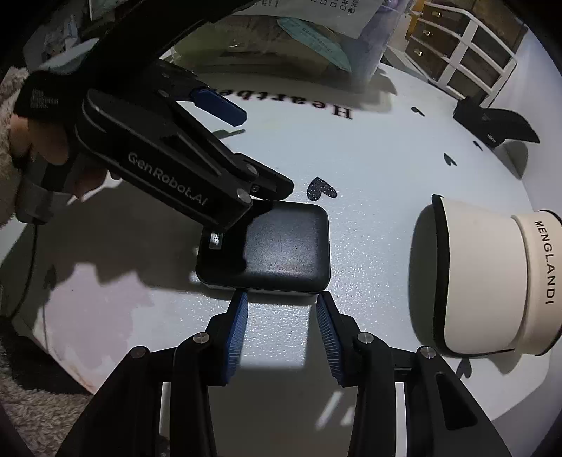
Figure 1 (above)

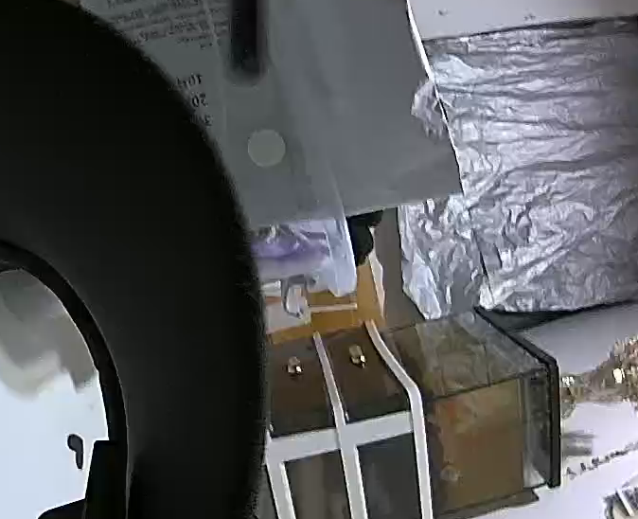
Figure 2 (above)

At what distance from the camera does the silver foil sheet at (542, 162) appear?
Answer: 1314 mm.
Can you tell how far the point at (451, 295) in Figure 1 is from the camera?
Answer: 114 mm.
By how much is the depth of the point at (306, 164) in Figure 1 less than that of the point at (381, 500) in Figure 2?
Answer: 543 mm.
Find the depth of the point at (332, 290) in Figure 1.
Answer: 149 mm.
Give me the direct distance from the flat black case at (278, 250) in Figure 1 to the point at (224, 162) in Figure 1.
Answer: 63 mm.
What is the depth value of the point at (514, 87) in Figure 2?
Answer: 1274 mm.
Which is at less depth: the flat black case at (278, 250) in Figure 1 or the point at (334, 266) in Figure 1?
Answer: The flat black case at (278, 250) in Figure 1.
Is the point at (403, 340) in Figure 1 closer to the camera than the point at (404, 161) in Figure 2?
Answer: Yes.
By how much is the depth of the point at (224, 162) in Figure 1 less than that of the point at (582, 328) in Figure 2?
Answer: 1233 mm.
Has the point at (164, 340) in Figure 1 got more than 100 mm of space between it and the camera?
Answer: Yes.
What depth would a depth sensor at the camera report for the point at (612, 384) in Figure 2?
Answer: 800 mm.
